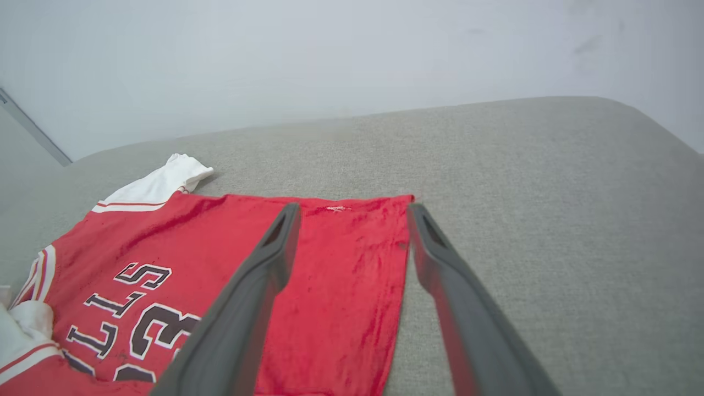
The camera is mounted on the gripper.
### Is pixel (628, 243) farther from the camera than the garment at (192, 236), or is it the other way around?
The garment at (192, 236).

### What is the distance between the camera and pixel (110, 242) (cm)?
About 30.1 cm.

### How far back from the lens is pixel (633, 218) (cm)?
About 21.9 cm.

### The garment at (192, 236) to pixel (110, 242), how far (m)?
About 0.111 m.

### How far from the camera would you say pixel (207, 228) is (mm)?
About 290 mm.

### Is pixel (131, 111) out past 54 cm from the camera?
Yes.

